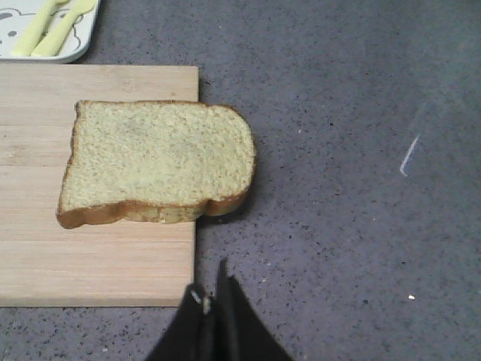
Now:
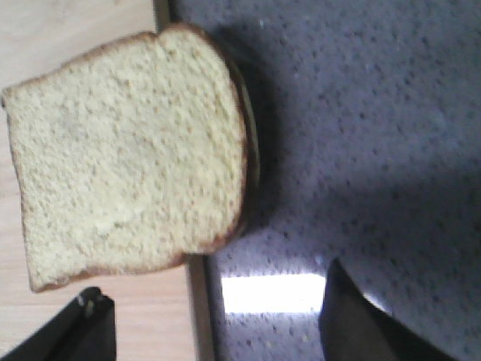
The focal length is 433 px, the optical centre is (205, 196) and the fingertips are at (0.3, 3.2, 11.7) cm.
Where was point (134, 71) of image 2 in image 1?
[191, 115]
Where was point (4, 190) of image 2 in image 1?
[30, 161]
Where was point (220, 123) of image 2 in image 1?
[241, 147]
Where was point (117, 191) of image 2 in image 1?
[164, 164]
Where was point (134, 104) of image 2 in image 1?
[188, 128]
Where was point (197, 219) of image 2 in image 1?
[220, 185]
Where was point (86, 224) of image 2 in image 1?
[131, 177]
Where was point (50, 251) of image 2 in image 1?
[90, 189]
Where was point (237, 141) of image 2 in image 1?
[251, 156]
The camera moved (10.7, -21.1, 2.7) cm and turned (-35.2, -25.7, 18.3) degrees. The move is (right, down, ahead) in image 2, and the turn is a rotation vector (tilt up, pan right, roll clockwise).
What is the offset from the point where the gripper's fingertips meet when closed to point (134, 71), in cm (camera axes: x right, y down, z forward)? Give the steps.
Match in image 1: (191, 115)
Lens distortion: small
Without the rotation = (191, 115) rotated by (35.2, 25.7, -18.3) degrees = (339, -304)
Disparity in y = -304 − 71 = -375 px
Pixels from centre = -304 − 196 = -500 px
Depth = (focal length × move down − pixels from centre × move ahead) / disparity = (433 × (-21.1) − (-500) × 2.7) / (-375) = (-9136.3 − (-1350)) / (-375) = -7786.3 / (-375) = 20.8 cm
Right of the camera = (x − centre x) × depth / focal length = (134 − 205) × 20.8 / 433 = -3.4 cm
Down from the camera = (y − centre y) × depth / focal length = (71 − 196) × 20.8 / 433 = -6.0 cm
From the fingertips = (right, down, depth) − fingertips = (-3.4, -6.0, 20.8) − (0.3, 3.2, 11.7) = (-3.7, -9.2, 9.1) cm
Between the fingers? no
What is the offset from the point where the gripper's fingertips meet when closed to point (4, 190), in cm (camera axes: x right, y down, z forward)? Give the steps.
Match in image 1: (30, 161)
Lens distortion: small
Without the rotation = (30, 161) rotated by (35.2, 25.7, -18.3) degrees = (169, -104)
Disparity in y = -104 − 190 = -294 px
Pixels from centre = -104 − 196 = -300 px
Depth = (focal length × move down − pixels from centre × move ahead) / disparity = (433 × (-21.1) − (-300) × 2.7) / (-294) = (-9136.3 − (-810)) / (-294) = -8326.3 / (-294) = 28.3 cm
Right of the camera = (x − centre x) × depth / focal length = (4 − 205) × 28.3 / 433 = -13.1 cm
Down from the camera = (y − centre y) × depth / focal length = (190 − 196) × 28.3 / 433 = -0.4 cm
From the fingertips = (right, down, depth) − fingertips = (-13.1, -0.4, 28.3) − (0.3, 3.2, 11.7) = (-13.4, -3.6, 16.6) cm
Between the fingers? no
